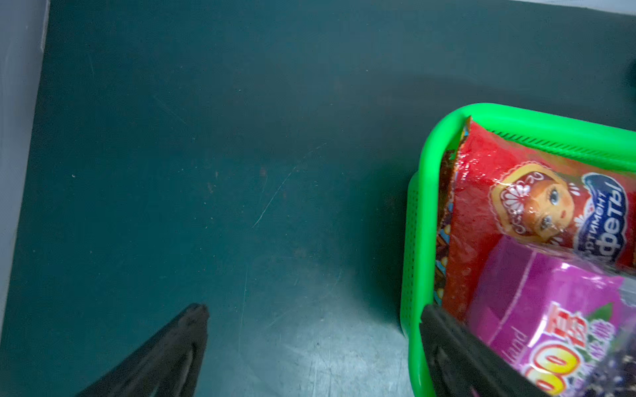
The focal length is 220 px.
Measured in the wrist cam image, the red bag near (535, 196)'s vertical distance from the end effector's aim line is 0.3 in up.
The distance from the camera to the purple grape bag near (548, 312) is 5.0 in.
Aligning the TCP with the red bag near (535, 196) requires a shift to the right.
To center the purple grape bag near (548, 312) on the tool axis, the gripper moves 5.2 in right and 1.0 in down.
